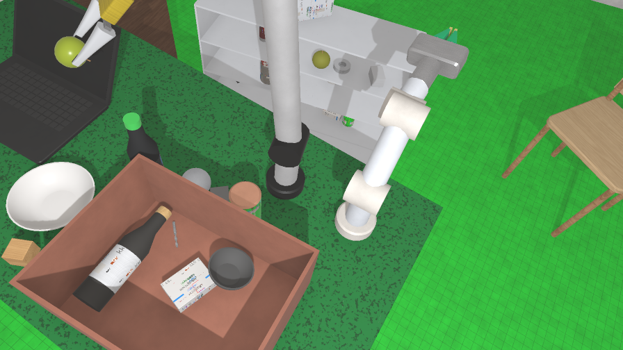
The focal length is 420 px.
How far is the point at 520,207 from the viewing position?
2.19m

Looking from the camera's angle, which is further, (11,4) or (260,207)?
(11,4)

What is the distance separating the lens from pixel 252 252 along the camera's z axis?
905mm

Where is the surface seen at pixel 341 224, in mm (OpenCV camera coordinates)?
(66, 111, 943)

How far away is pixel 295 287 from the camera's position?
2.339 ft

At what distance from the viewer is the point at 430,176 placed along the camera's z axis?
2.25 m

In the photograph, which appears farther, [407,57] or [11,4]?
[11,4]

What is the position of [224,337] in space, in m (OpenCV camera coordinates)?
(-0.168, 0.312, 0.814)

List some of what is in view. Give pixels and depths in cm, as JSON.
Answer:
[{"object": "cube", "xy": [20, 252], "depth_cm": 82.4}, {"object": "bowl", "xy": [231, 268], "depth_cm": 87.5}, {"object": "bottle", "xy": [120, 262], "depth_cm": 81.5}]

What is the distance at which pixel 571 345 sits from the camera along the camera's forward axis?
1823mm

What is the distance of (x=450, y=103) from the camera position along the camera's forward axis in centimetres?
256.5

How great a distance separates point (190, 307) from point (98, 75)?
634 millimetres

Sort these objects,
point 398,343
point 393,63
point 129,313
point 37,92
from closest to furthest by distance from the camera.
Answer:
point 129,313 < point 37,92 < point 393,63 < point 398,343

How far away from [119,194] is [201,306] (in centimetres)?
27.3

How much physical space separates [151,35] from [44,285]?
1.35 metres

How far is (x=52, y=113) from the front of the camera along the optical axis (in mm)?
1052

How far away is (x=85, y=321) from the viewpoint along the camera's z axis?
2.635 feet

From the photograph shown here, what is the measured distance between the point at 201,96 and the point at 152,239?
1.468 ft
